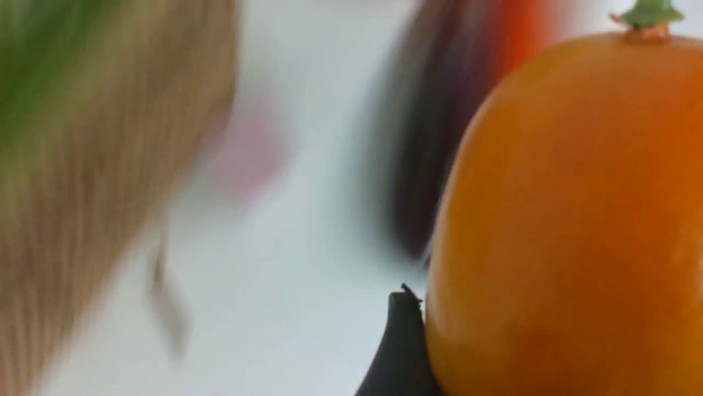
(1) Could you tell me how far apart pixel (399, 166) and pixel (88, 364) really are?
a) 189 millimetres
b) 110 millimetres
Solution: a)
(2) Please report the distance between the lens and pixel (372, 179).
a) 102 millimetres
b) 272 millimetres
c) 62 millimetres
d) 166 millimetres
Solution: b)
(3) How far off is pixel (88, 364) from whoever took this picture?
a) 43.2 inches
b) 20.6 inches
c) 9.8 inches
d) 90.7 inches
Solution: c)
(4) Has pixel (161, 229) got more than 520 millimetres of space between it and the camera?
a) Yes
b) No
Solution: b)
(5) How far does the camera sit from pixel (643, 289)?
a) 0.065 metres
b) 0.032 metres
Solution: a)
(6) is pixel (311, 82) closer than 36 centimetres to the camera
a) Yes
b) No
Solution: a)
